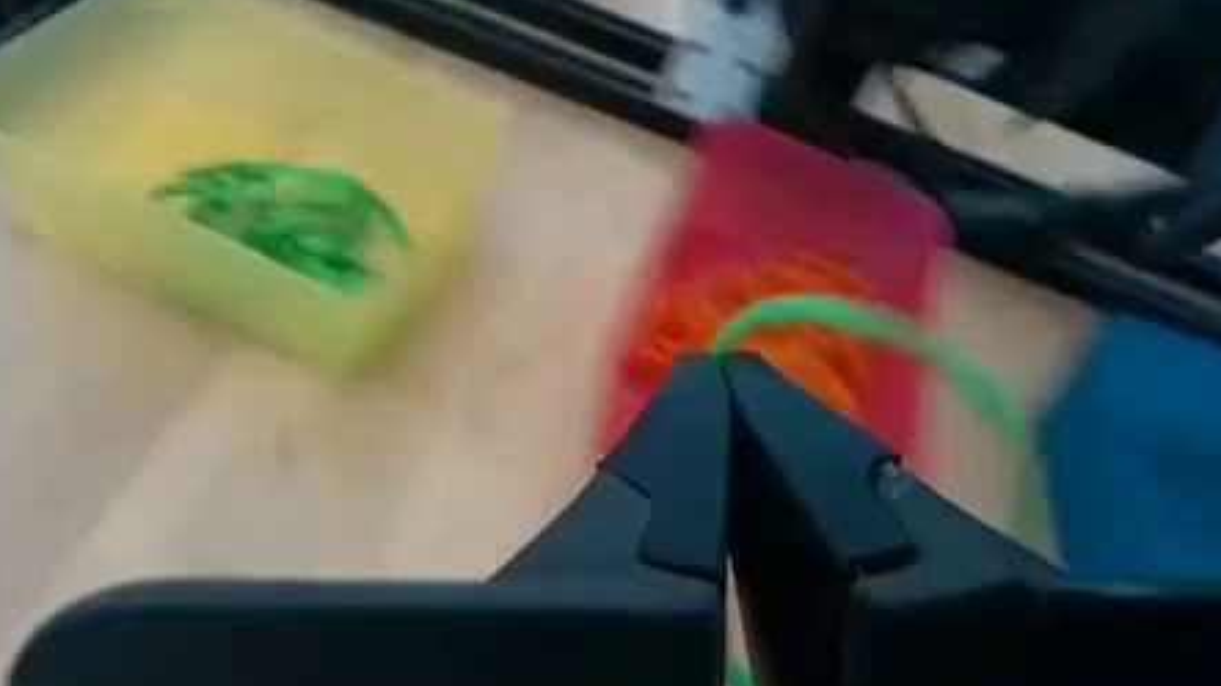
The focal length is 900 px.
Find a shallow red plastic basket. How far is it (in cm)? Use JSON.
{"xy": [778, 202], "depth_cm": 45.9}
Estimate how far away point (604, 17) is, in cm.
56.0
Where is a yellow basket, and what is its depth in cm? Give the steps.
Location: (172, 78)
Edge pixels: (149, 285), (277, 4)
Size in pixels = √((277 - 149)² + (285 - 4)²) = 309 px
Physical size ≈ 14.1 cm
Distance = focal length × physical size / size in pixels = 900 × 14.1 / 309 = 41.1 cm
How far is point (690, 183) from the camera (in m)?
0.426
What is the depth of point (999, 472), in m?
0.427
